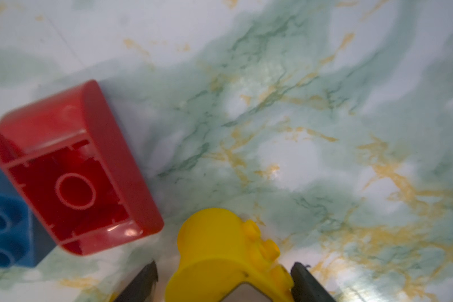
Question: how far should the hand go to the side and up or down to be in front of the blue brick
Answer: Left by 8.3cm; up by 3.1cm.

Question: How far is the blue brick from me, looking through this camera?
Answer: Approx. 7.2cm.

